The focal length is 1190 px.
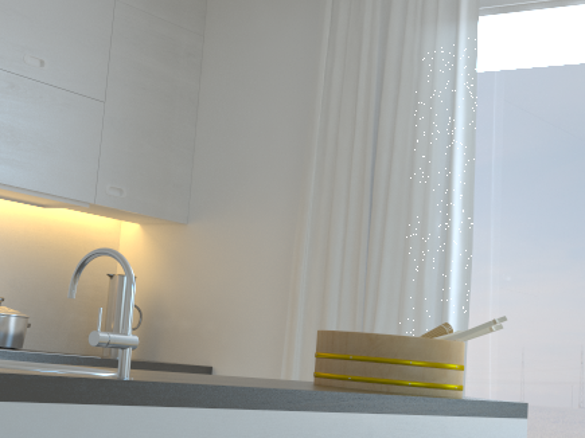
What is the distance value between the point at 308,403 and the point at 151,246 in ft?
10.1

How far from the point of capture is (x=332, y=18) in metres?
4.86

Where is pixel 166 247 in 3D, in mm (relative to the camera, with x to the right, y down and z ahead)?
(-558, 128, 5242)

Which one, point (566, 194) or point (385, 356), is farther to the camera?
point (566, 194)

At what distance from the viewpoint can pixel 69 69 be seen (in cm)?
458

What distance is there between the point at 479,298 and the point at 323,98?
1.01 metres

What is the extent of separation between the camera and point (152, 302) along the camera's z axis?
17.2 ft

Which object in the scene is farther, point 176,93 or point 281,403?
point 176,93

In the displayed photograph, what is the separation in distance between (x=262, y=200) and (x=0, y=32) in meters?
1.33

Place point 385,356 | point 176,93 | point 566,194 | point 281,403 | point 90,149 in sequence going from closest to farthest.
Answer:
point 281,403
point 385,356
point 566,194
point 90,149
point 176,93

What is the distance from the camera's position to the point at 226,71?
519 cm

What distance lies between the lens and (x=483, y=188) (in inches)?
179

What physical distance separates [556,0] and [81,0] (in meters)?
1.81

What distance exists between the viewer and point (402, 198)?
179 inches

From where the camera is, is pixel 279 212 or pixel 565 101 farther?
pixel 279 212

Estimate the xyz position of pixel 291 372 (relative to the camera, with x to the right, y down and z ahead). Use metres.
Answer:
(-0.01, 0.60, 4.70)

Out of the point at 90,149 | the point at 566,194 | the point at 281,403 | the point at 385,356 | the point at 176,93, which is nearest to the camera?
the point at 281,403

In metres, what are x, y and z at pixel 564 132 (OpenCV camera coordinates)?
(0.97, -0.32, 4.41)

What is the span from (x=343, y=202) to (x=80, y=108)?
1.10m

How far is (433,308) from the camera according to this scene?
4.44 m

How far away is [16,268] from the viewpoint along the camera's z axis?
4868 mm

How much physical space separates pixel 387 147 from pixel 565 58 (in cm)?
72

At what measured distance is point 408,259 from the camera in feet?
14.7
